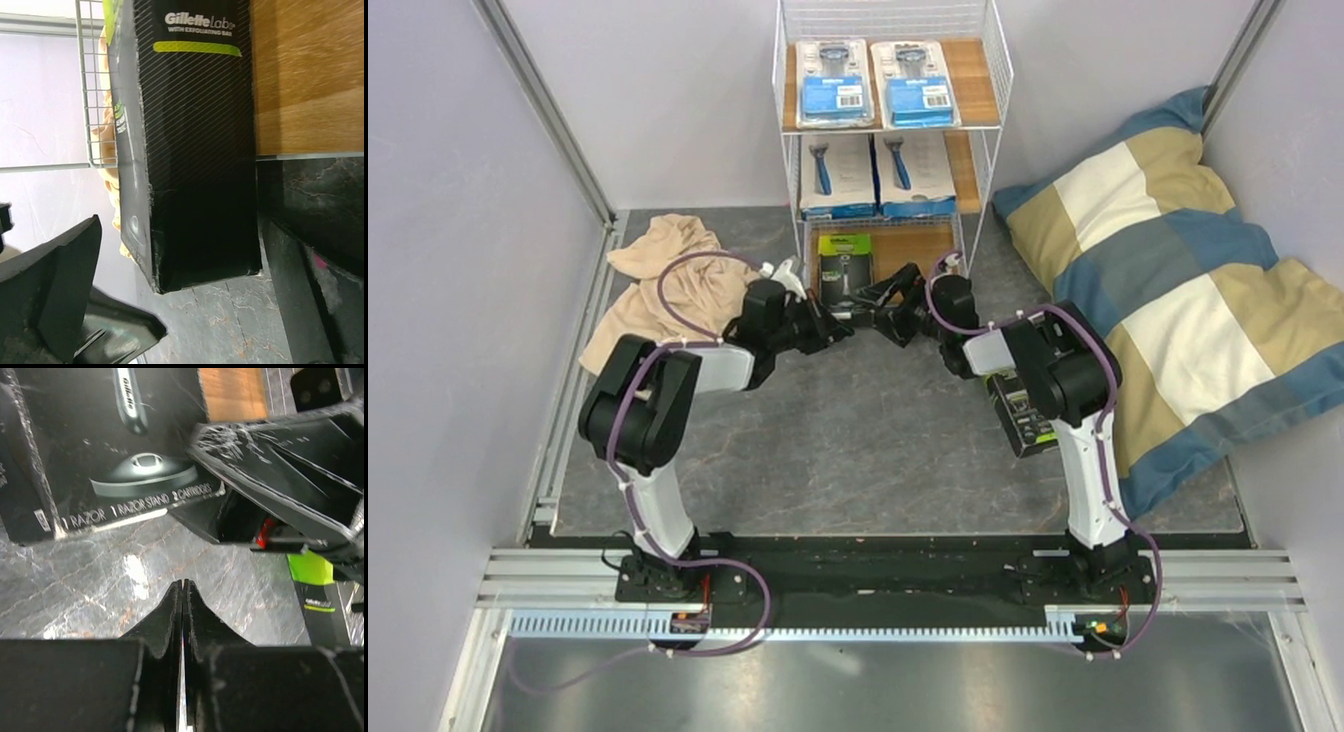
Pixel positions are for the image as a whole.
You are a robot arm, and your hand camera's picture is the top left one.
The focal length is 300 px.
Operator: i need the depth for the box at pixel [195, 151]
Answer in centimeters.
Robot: 11.9 cm.
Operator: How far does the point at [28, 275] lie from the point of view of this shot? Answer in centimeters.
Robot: 8.2 cm.
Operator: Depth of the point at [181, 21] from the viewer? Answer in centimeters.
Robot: 11.2 cm.
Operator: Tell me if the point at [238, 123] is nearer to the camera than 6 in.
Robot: Yep.
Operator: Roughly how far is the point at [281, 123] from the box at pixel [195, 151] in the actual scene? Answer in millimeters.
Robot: 35 mm.
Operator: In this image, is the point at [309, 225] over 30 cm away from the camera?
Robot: Nope.
